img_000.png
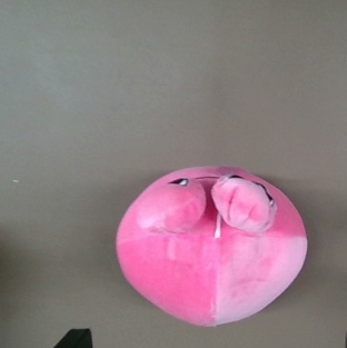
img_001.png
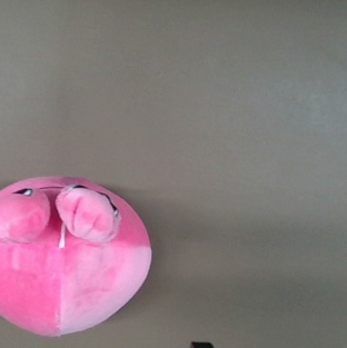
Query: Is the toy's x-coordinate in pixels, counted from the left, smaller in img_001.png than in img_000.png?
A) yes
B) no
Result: A
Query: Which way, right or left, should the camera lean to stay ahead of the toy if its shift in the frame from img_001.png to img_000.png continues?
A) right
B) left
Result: A
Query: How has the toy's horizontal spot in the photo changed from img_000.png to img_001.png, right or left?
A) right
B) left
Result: B
